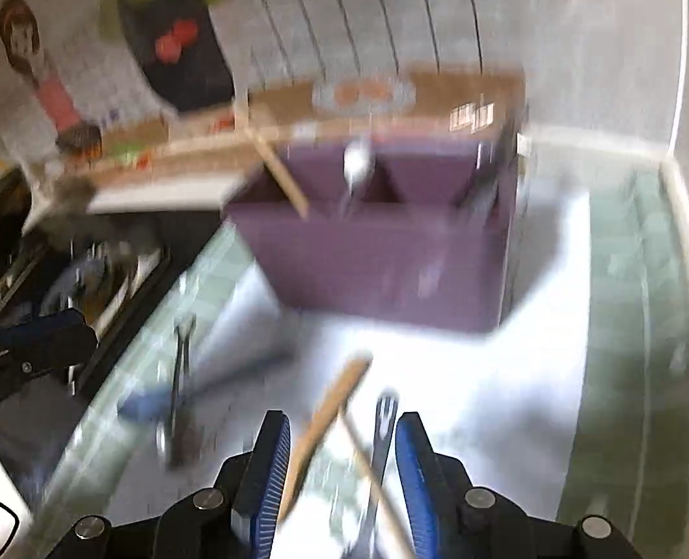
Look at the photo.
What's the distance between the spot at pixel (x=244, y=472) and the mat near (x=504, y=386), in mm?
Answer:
202
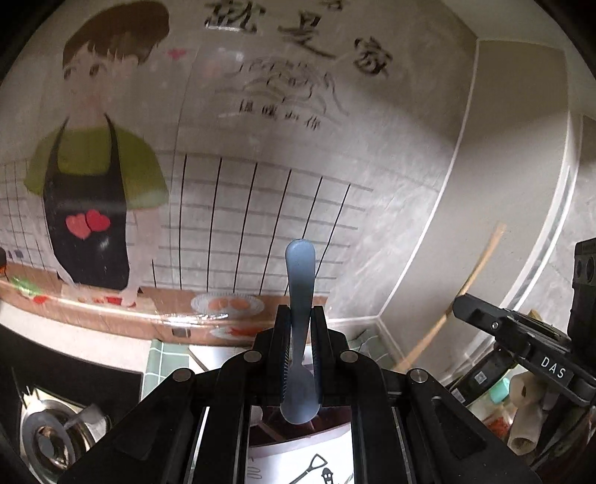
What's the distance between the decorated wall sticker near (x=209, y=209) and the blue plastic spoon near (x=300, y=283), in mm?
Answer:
191
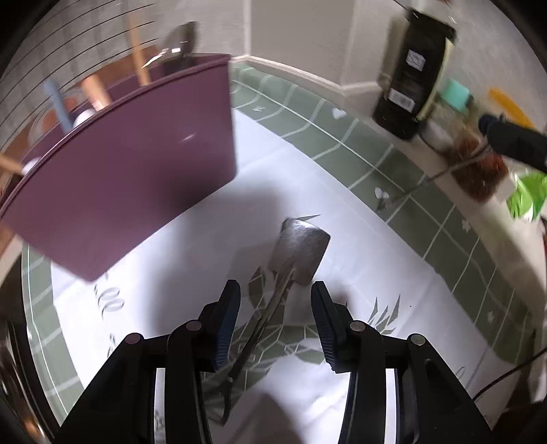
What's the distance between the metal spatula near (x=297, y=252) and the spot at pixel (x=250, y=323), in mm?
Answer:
60
